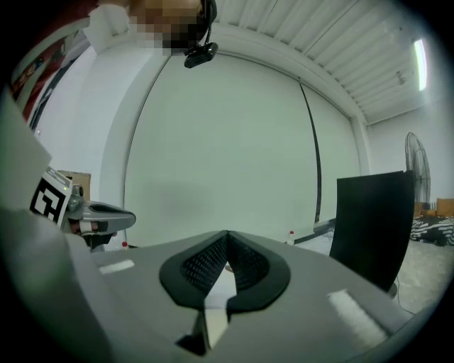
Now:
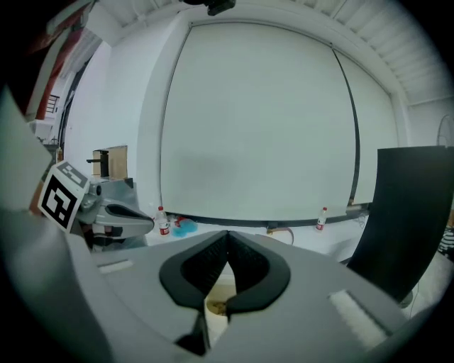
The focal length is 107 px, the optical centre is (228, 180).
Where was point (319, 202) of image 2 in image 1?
[285, 225]
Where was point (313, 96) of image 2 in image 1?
[273, 131]
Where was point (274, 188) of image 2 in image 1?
[239, 221]
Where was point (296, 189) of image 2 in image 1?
[261, 220]
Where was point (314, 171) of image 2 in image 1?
[276, 201]
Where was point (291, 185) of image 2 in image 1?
[255, 217]
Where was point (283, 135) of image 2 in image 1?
[245, 171]
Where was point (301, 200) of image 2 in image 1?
[267, 229]
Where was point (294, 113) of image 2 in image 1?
[255, 149]
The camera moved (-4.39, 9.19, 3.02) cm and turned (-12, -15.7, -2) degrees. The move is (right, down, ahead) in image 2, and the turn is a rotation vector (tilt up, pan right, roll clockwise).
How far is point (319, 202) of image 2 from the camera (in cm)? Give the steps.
Match in image 1: (285, 225)
Lens distortion: too large to triangulate
Estimated depth ~ 69.4 cm
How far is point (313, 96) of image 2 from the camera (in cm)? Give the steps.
Match in image 1: (273, 131)
Lens distortion: too large to triangulate
Estimated depth ~ 56.2 cm
